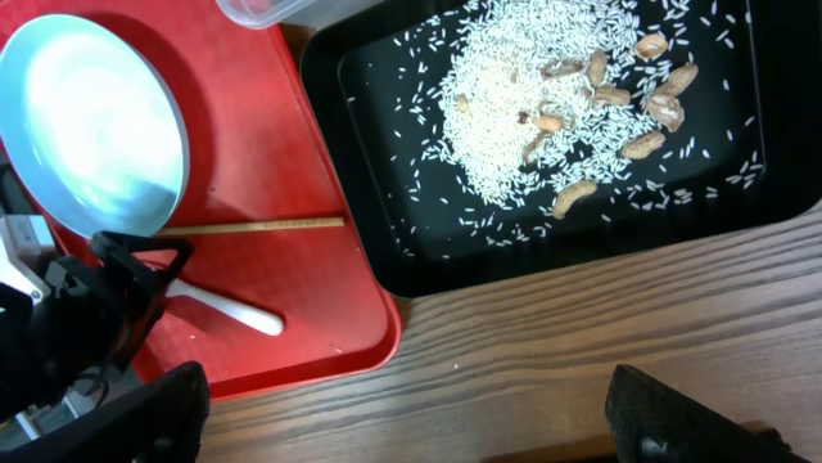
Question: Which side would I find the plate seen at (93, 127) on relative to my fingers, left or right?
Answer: Left, as far as I can tell.

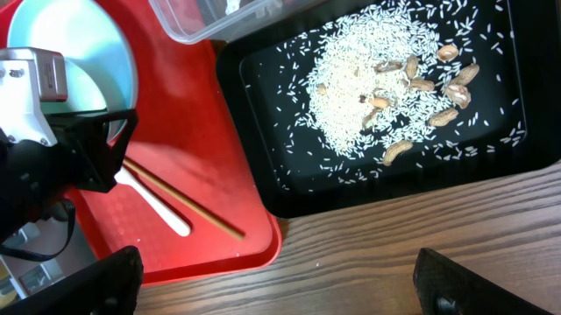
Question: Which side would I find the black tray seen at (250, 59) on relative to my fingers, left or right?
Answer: Left, as far as I can tell.

